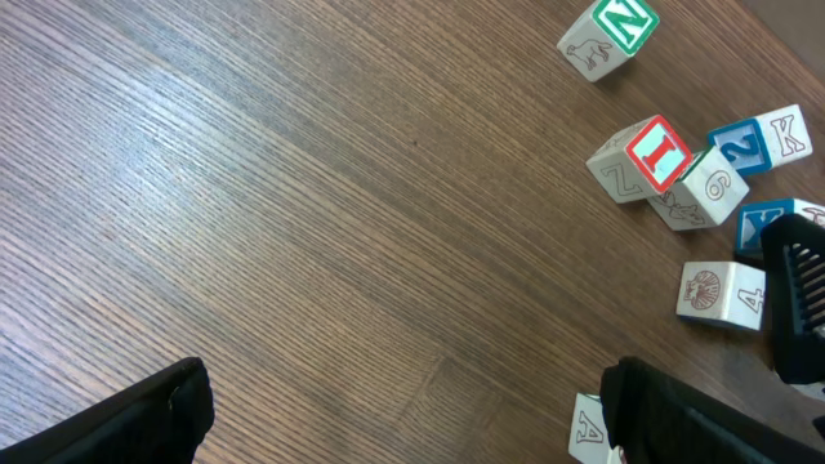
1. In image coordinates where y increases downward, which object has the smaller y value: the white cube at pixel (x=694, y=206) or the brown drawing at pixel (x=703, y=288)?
the white cube
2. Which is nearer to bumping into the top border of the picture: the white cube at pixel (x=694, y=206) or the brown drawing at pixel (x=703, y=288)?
the white cube
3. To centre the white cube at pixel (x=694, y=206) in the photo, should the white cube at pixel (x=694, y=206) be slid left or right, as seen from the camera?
left
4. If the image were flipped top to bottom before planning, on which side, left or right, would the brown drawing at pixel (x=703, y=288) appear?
right
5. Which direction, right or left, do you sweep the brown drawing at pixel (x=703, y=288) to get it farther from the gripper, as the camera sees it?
right
